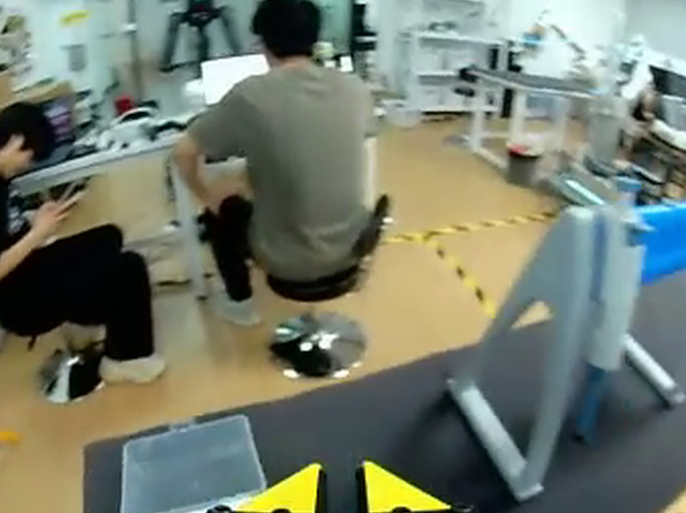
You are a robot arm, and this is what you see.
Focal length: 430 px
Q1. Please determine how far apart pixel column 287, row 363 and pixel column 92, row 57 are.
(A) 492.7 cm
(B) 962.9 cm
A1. A

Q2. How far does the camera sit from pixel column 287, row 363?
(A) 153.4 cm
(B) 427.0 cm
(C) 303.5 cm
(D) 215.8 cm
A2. A

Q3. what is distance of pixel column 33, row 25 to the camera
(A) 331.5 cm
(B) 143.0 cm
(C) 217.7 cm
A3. A

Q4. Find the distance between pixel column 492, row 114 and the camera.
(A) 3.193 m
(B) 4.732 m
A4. B

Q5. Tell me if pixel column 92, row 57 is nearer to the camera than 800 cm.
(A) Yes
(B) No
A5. A

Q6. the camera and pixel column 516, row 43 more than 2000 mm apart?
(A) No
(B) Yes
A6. B

